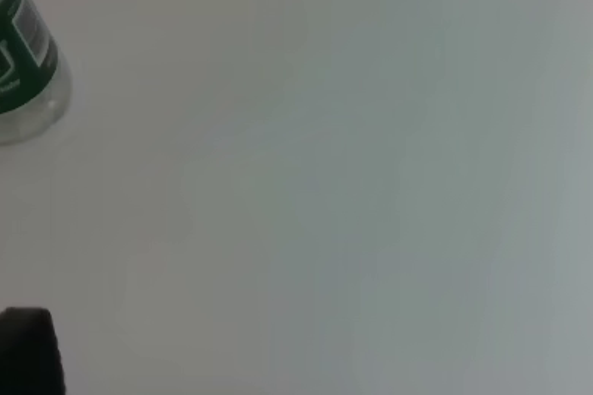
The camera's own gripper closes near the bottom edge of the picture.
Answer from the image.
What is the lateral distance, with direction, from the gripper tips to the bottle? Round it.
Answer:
Roughly 17 centimetres to the left.
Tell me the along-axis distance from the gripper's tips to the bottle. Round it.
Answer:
25 centimetres from the fingertips.
